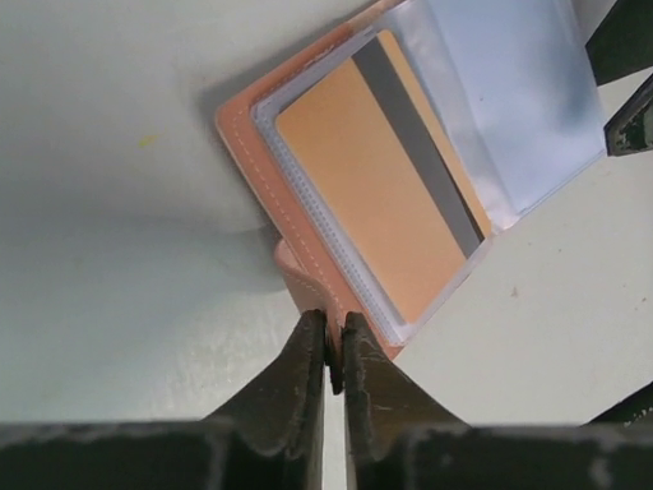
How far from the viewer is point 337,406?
0.086 m

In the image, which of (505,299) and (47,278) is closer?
(47,278)

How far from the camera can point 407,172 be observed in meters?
0.183

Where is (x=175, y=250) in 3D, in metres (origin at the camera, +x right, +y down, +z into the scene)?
(-0.043, 0.002, 0.157)

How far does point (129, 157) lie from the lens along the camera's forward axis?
14.8 centimetres

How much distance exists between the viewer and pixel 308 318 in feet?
0.451

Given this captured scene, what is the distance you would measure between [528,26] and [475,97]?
1.43 inches

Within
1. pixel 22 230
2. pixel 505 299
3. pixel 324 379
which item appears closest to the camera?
pixel 324 379

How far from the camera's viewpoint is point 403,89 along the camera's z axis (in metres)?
0.180

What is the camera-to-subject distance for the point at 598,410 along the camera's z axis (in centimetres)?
29.3

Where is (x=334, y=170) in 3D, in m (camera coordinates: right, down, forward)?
(0.003, -0.023, 0.168)

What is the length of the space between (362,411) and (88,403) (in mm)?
99

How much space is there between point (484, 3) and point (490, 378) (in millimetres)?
153

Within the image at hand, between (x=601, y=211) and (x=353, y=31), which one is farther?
(x=601, y=211)

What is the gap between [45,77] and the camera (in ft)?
0.445

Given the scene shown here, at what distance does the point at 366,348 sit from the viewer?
0.112 meters

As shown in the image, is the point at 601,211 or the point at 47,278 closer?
the point at 47,278

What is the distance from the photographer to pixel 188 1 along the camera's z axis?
153 mm

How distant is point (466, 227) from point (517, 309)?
0.068m

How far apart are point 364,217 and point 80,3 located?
96mm

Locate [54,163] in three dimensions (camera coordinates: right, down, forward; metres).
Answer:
(-0.068, -0.020, 0.139)

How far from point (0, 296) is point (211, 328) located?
0.056 m

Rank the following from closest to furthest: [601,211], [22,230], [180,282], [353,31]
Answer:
[22,230], [180,282], [353,31], [601,211]
